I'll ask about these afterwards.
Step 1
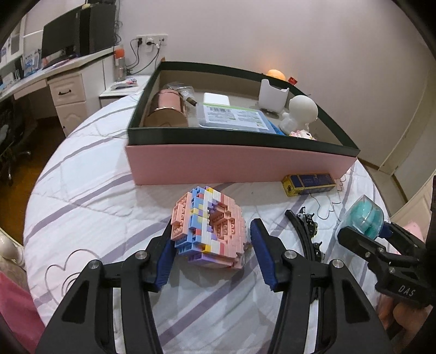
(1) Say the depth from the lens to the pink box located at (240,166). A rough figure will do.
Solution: 15 centimetres
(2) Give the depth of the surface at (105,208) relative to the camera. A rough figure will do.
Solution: 12 centimetres
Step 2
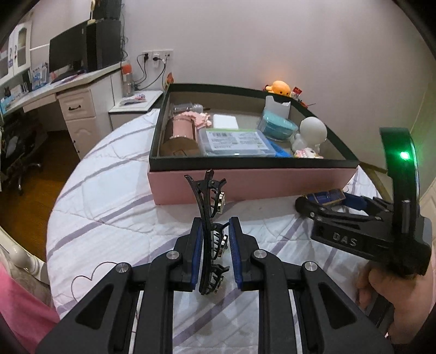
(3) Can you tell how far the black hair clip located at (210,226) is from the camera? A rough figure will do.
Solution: 11 centimetres
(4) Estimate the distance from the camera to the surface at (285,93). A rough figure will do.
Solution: 100 centimetres
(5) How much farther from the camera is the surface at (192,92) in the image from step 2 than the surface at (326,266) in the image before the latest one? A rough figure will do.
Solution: 23 centimetres
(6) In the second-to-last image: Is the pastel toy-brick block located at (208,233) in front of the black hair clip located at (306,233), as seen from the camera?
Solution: yes
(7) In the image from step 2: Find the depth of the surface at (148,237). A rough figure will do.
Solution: 14 centimetres
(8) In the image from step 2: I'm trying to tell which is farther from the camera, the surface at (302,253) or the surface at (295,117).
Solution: the surface at (295,117)
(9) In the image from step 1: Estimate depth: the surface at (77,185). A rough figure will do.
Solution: 12 centimetres
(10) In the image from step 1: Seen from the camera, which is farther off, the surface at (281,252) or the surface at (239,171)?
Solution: the surface at (239,171)
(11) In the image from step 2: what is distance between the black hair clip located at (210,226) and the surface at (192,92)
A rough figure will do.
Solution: 28 centimetres
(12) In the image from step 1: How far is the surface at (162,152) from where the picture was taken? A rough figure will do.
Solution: 12 centimetres
